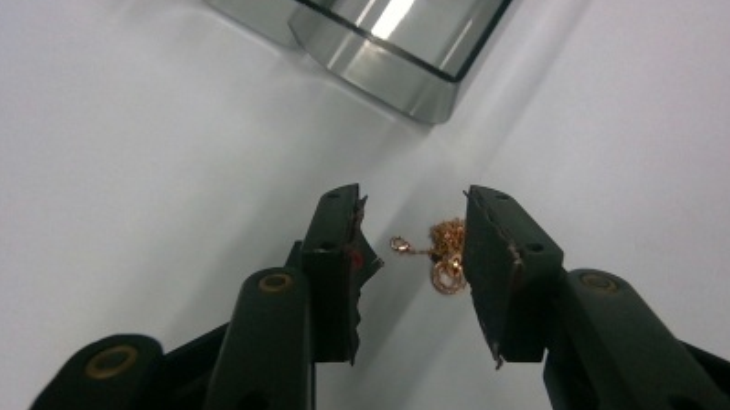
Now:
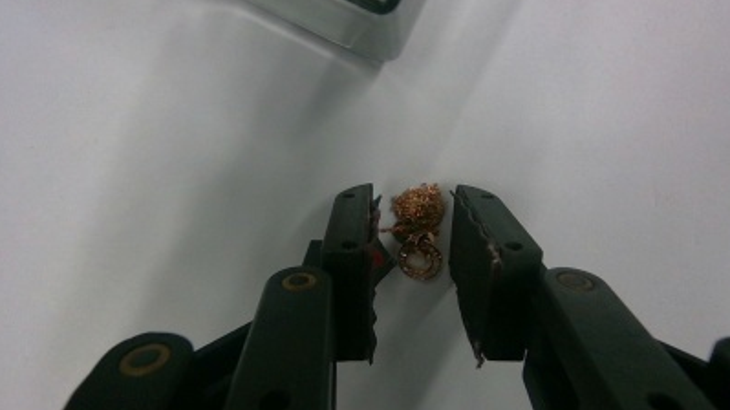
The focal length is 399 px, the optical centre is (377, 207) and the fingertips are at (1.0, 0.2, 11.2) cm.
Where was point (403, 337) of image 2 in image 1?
[432, 351]
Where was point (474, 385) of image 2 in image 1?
[495, 394]
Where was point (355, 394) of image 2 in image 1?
[363, 404]
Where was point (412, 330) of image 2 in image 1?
[440, 341]
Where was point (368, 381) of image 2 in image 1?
[379, 392]
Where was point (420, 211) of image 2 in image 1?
[454, 237]
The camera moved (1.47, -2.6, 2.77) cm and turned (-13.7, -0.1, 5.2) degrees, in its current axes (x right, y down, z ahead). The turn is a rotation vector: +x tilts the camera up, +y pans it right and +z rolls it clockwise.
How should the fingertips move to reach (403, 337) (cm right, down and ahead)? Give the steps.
Same point in image 1: (432, 351)
Lens distortion: small
Corrected for the turn = (432, 351) rotated by (13.7, 0.1, -5.2) degrees = (438, 245)
Disparity in y = 245 − 337 = -92 px
Pixels from centre = 245 − 207 = 38 px
Depth = (focal length × move down − pixels from centre × move ahead) / disparity = (399 × (-2.6) − 38 × 2.77) / (-92) = (-1037.4 − 105.26) / (-92) = -1142.66 / (-92) = 12.4 cm
Right of the camera = (x − centre x) × depth / focal length = (403 − 377) × 12.4 / 399 = 0.8 cm
Down from the camera = (y − centre y) × depth / focal length = (337 − 207) × 12.4 / 399 = 4.0 cm
From the fingertips = (right, down, depth) − fingertips = (0.8, 4.0, 12.4) − (1.0, 0.2, 11.2) = (-0.2, 3.8, 1.2) cm
Is that point where the fingertips would close? no
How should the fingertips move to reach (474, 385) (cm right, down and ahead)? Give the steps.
Same point in image 1: (495, 394)
Lens distortion: small
Corrected for the turn = (495, 394) rotated by (13.7, 0.1, -5.2) degrees = (498, 277)
Disparity in y = 277 − 385 = -108 px
Pixels from centre = 277 − 207 = 70 px
Depth = (focal length × move down − pixels from centre × move ahead) / disparity = (399 × (-2.6) − 70 × 2.77) / (-108) = (-1037.4 − 193.9) / (-108) = -1231.3 / (-108) = 11.4 cm
Right of the camera = (x − centre x) × depth / focal length = (474 − 377) × 11.4 / 399 = 2.8 cm
Down from the camera = (y − centre y) × depth / focal length = (385 − 207) × 11.4 / 399 = 5.1 cm
From the fingertips = (right, down, depth) − fingertips = (2.8, 5.1, 11.4) − (1.0, 0.2, 11.2) = (1.8, 4.9, 0.2) cm
Is that point where the fingertips would close? no
